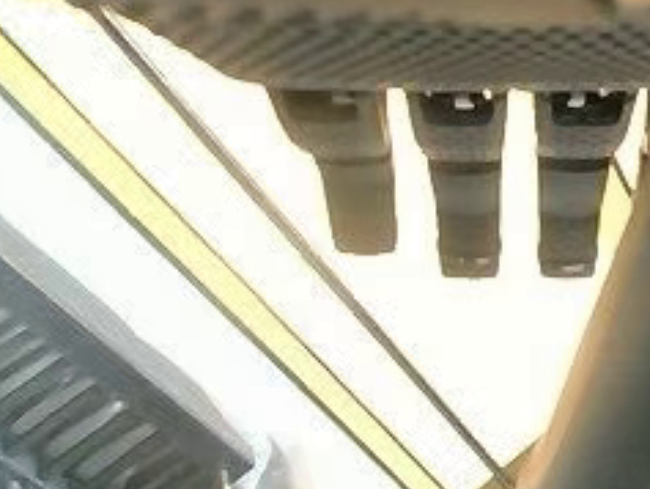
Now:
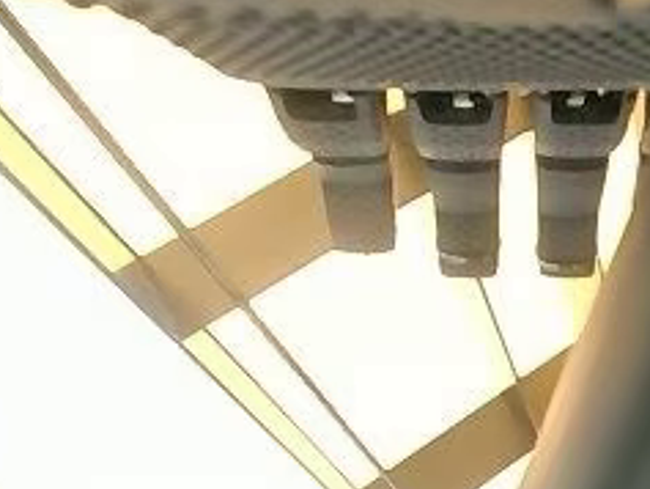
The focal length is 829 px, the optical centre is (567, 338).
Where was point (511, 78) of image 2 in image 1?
on the gripper
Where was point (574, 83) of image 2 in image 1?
on the gripper
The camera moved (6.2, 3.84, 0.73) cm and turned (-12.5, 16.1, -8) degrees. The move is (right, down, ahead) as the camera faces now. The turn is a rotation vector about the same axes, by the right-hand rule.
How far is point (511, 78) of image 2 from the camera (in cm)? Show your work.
In image 1: it moves with the camera, so can't triangulate
Estimated depth ≈ 8.2 cm
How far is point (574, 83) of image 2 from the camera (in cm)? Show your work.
In image 1: it moves with the camera, so can't triangulate
Estimated depth ≈ 8.3 cm
